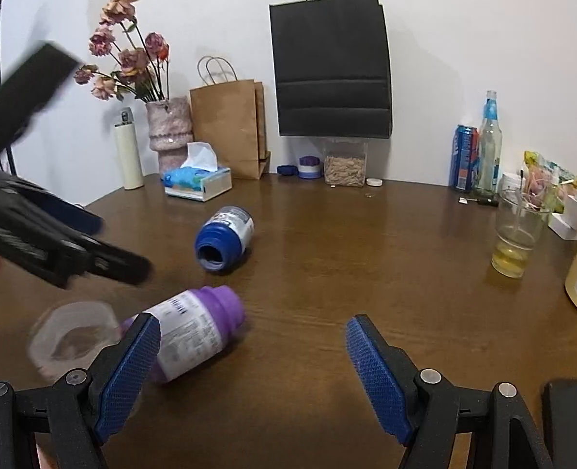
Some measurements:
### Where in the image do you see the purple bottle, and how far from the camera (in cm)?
194,334, 21cm

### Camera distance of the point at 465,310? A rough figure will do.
29cm.

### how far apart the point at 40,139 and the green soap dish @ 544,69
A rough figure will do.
I don't see the green soap dish anywhere in the frame.

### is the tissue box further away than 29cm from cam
Yep.

